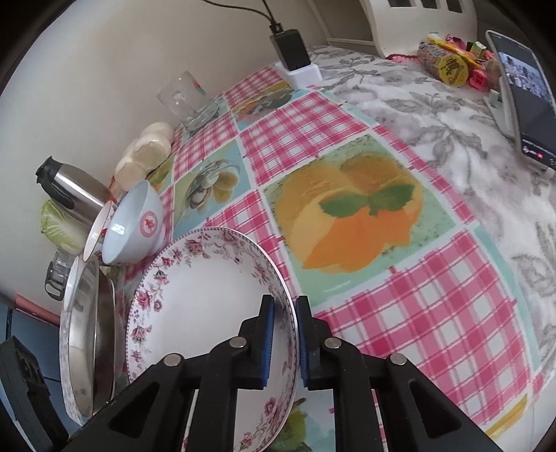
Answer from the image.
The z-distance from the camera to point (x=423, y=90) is 16 cm.
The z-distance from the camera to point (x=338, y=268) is 13 cm.
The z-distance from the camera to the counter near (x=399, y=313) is 10 cm.
